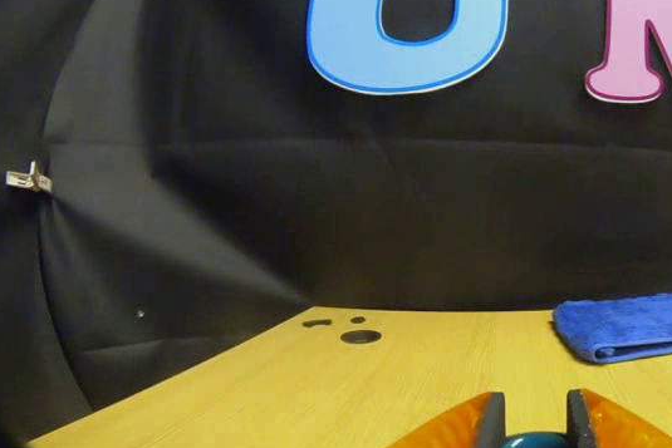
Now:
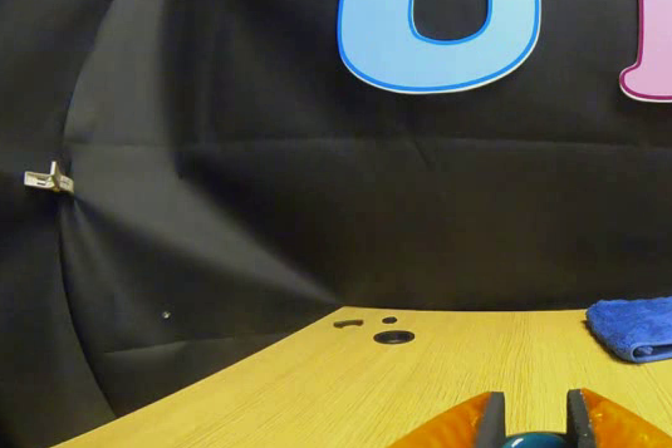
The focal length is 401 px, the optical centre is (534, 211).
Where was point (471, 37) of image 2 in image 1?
[438, 37]
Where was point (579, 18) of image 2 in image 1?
[546, 19]
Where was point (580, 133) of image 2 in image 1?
[546, 134]
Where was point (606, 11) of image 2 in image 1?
[573, 12]
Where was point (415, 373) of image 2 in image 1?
[379, 372]
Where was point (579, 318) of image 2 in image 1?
[545, 318]
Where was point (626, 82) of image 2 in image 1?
[592, 83]
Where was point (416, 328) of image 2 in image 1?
[383, 327]
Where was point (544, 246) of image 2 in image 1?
[509, 247]
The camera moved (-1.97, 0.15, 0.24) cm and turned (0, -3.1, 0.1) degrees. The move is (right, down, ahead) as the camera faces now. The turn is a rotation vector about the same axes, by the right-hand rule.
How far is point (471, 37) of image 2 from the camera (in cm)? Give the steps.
In image 1: (438, 37)
Lens distortion: too large to triangulate
Depth by eye ~ 50.8 cm
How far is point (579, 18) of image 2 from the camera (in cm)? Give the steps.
In image 1: (546, 19)
Lens distortion: too large to triangulate
Depth by eye ~ 51.5 cm
